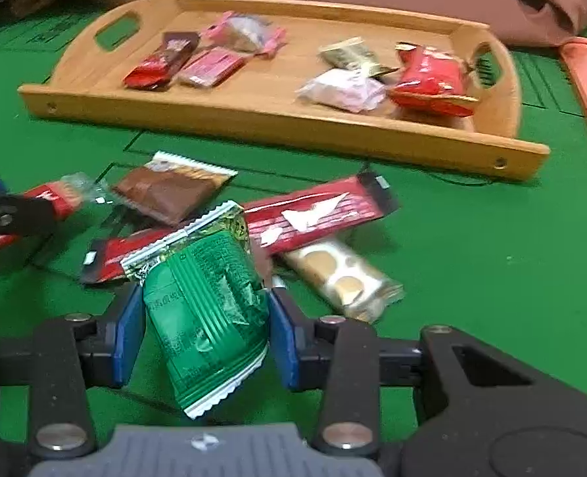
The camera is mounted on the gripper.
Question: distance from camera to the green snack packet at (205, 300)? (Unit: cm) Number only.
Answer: 13

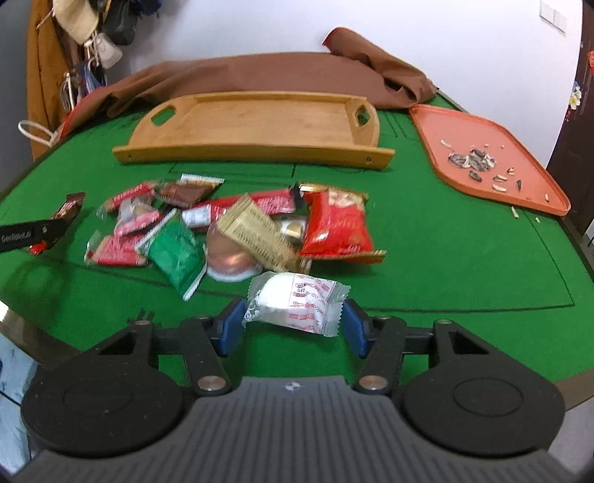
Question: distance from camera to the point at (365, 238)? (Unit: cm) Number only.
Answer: 20

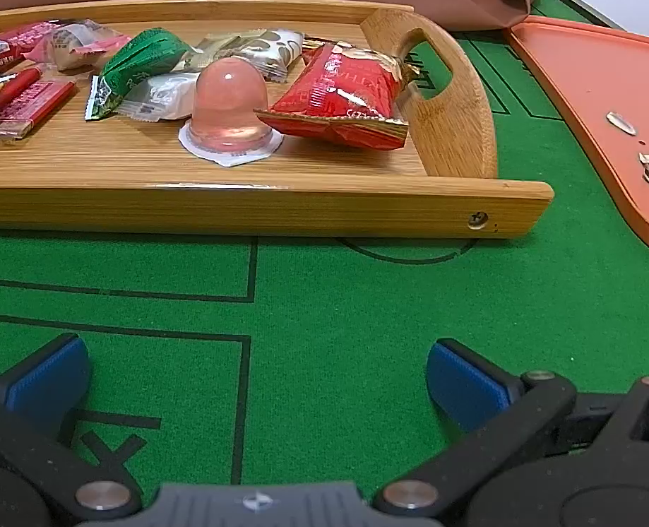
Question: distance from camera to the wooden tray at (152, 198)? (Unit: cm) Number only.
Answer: 18

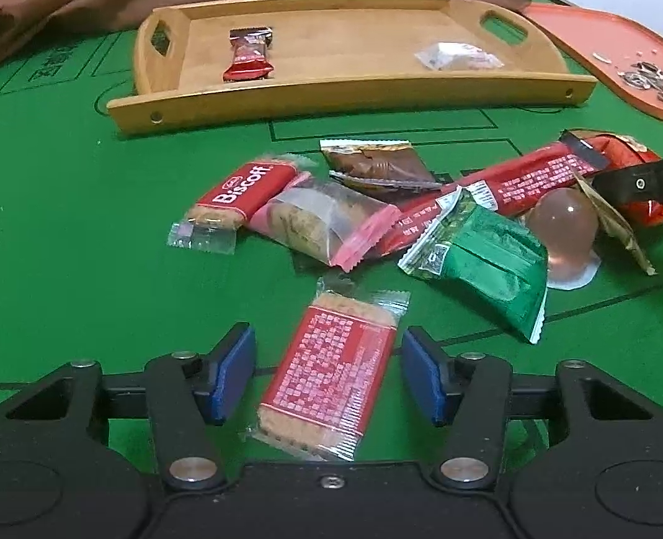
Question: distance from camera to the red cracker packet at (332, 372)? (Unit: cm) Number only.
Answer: 16

